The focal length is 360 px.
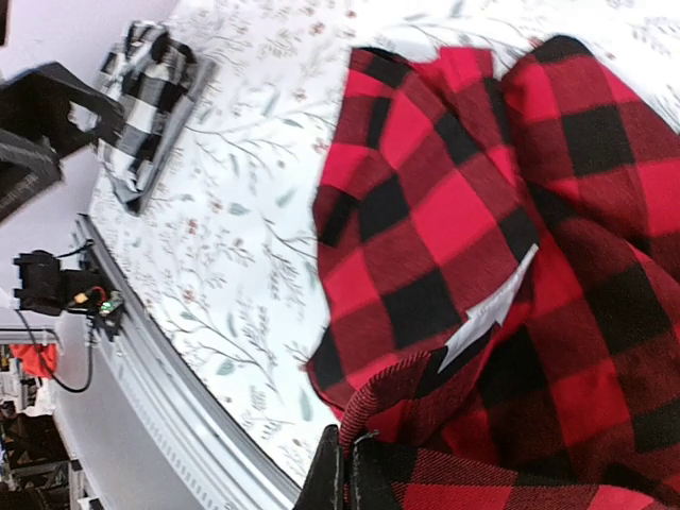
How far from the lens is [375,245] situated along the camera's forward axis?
212 mm

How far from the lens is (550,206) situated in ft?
0.582

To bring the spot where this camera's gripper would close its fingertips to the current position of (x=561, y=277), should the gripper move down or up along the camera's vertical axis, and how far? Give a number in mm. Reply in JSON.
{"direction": "up", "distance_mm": 39}

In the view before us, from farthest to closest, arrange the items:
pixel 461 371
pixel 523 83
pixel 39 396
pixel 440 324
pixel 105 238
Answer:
pixel 39 396 → pixel 105 238 → pixel 523 83 → pixel 440 324 → pixel 461 371

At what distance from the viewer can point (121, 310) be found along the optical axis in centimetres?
45.0

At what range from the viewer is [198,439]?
34.8cm

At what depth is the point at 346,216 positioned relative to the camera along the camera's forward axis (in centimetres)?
24.2

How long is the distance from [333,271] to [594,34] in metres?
0.259

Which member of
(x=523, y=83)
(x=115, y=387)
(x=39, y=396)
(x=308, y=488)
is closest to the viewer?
(x=308, y=488)

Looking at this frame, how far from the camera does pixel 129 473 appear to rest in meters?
0.434

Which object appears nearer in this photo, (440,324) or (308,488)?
(308,488)

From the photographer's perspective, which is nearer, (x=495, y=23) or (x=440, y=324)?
(x=440, y=324)

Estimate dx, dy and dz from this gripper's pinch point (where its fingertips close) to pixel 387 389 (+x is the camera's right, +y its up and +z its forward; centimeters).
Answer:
(1.1, 1.4, 0.3)

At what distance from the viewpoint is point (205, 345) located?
1.143 feet

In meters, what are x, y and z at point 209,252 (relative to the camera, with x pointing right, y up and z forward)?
(-0.136, 0.001, 0.357)

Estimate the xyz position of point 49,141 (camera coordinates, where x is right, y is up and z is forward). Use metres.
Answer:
(-0.193, 0.074, 0.177)

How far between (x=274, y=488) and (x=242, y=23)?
0.522m

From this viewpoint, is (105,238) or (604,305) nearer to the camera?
(604,305)

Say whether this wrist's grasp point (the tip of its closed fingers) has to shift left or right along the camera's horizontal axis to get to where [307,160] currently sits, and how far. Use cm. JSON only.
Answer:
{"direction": "left", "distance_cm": 3.1}

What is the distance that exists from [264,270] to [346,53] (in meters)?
0.209

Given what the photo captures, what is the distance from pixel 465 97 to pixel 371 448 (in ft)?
0.565

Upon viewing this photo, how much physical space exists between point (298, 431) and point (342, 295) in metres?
0.148

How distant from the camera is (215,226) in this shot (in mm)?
356

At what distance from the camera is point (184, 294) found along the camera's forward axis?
374mm

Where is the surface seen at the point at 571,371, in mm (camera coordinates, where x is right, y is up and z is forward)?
(121, -62, 158)

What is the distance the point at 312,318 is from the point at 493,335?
0.157 metres

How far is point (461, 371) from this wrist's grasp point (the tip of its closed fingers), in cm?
7.5
